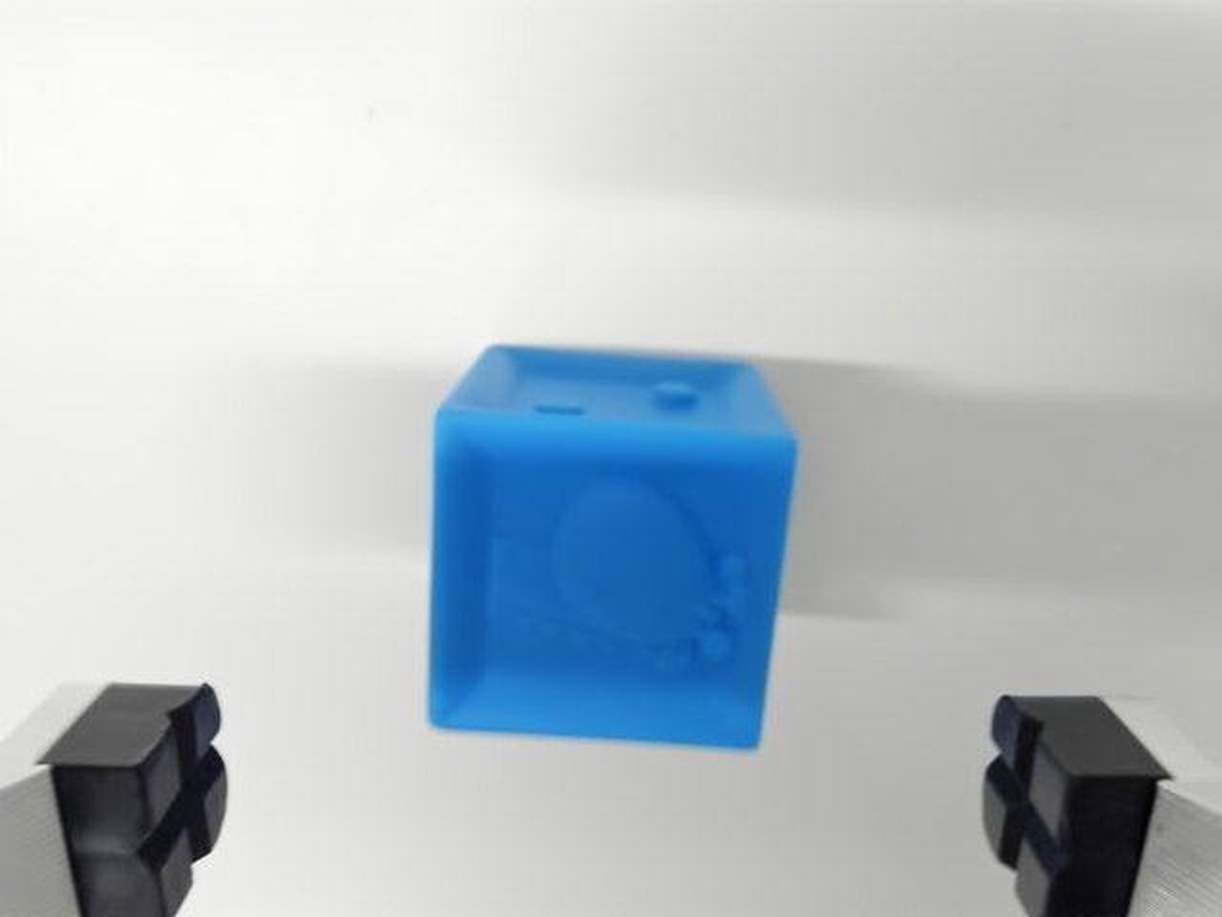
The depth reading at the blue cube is 14.2 centimeters.
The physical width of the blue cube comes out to 5.2 centimeters.
